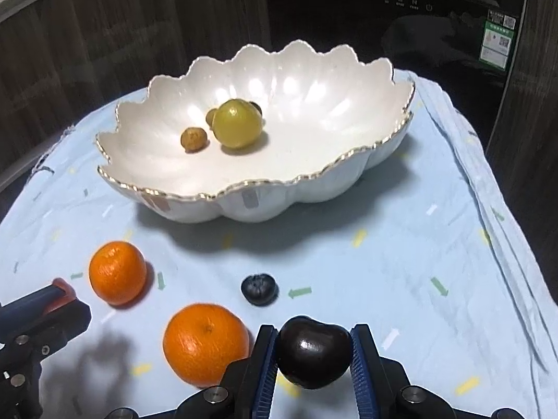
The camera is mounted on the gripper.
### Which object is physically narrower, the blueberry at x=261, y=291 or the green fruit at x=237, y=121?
the blueberry

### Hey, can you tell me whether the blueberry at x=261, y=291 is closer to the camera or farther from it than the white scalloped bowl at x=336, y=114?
closer

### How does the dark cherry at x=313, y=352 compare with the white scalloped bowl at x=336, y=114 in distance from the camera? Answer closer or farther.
closer

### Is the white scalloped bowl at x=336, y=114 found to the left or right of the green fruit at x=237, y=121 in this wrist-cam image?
right

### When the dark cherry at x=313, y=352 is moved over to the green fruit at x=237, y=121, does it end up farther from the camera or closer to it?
farther

